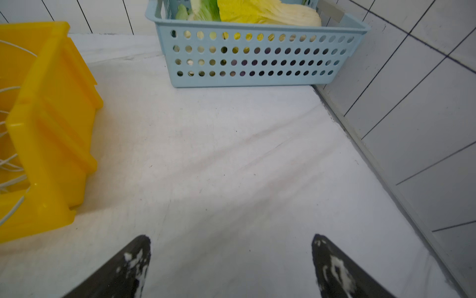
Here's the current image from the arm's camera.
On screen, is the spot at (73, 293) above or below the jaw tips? below
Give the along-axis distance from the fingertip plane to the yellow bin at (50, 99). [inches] 2.4 in
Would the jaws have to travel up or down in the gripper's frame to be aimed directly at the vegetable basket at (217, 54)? up
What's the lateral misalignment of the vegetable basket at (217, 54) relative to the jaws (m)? left 0.020 m
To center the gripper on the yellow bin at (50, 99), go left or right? left
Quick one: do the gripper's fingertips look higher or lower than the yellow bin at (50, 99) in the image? lower
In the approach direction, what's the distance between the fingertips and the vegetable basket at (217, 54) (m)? 0.180 m
